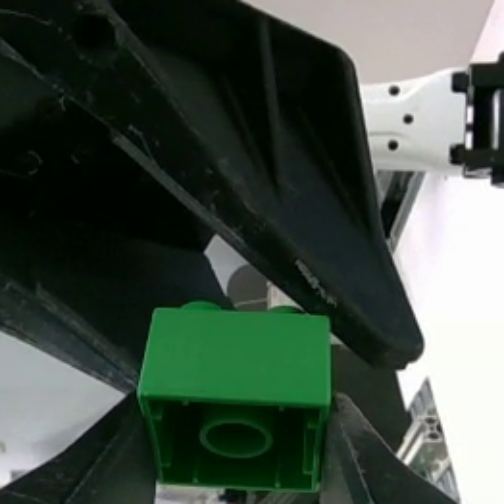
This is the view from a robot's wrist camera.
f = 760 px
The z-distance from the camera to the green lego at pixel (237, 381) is 12.3 cm.
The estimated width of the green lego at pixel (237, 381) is 3.1 cm.
